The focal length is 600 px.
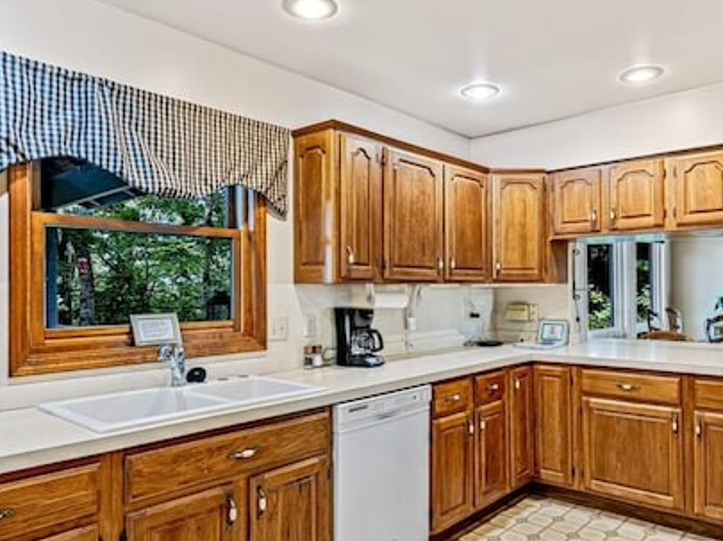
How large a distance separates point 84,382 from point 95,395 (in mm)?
61

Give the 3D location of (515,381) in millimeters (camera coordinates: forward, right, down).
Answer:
(3364, 892, 640)

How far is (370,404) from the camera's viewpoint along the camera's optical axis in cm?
248

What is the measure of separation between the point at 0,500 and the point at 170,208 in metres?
1.44

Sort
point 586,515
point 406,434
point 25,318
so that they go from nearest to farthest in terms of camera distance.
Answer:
1. point 25,318
2. point 406,434
3. point 586,515

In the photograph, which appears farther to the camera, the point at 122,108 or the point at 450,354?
the point at 450,354

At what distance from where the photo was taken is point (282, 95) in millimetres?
3107

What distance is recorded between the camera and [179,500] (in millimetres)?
1905

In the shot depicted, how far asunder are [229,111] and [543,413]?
2391mm

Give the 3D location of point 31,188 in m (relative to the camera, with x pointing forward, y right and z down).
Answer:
(2.28, -1.18, -0.29)

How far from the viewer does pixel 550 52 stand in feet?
9.26

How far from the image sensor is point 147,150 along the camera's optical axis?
8.24ft

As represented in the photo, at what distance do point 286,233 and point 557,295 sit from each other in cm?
205

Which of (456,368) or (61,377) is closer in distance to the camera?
(61,377)

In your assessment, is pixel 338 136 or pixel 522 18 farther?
pixel 338 136

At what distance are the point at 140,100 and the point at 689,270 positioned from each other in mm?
6817

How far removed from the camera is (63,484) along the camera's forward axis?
168 centimetres

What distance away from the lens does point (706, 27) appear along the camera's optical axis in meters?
2.50

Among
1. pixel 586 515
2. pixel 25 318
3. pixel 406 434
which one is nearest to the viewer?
pixel 25 318

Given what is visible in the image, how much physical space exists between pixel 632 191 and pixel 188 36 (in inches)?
101

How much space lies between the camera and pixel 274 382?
2600 mm

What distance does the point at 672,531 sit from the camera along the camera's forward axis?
2.97 m

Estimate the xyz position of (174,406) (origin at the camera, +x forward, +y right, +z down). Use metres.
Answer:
(2.42, -0.73, 0.54)
